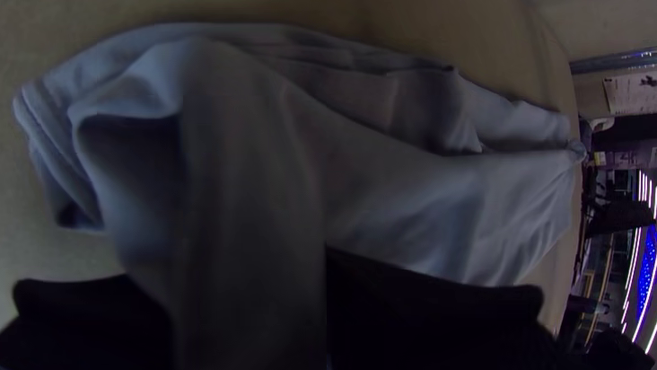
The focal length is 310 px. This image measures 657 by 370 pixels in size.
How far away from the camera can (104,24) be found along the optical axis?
3.00 inches

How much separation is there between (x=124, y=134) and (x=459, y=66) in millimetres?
210

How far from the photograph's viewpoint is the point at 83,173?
0.070m

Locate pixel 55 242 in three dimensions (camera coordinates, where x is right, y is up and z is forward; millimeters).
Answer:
(-84, -20, 68)

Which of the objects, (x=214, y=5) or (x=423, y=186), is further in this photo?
(x=423, y=186)

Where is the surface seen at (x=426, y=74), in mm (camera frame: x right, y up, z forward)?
(49, 52, 139)

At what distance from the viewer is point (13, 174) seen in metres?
0.063

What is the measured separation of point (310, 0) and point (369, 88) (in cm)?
5.2

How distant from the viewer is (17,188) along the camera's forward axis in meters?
0.064

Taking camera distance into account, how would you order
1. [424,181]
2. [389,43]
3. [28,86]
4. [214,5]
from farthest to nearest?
[389,43] > [424,181] > [214,5] > [28,86]

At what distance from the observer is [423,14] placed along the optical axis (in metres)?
0.175

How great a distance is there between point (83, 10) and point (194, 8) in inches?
1.72

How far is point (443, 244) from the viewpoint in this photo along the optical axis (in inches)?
5.84

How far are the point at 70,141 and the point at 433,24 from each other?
0.210 m

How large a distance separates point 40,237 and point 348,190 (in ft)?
0.366

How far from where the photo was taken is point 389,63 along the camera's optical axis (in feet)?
0.420

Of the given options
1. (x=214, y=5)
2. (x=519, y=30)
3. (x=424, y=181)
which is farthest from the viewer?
(x=519, y=30)

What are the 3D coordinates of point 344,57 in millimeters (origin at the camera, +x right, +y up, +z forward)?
(7, 50, 115)

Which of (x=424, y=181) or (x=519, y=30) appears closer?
(x=424, y=181)

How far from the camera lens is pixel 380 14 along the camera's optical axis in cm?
15.1

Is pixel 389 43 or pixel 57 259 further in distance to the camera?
pixel 389 43

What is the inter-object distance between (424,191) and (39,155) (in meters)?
0.149

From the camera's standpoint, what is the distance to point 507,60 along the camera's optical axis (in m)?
0.263
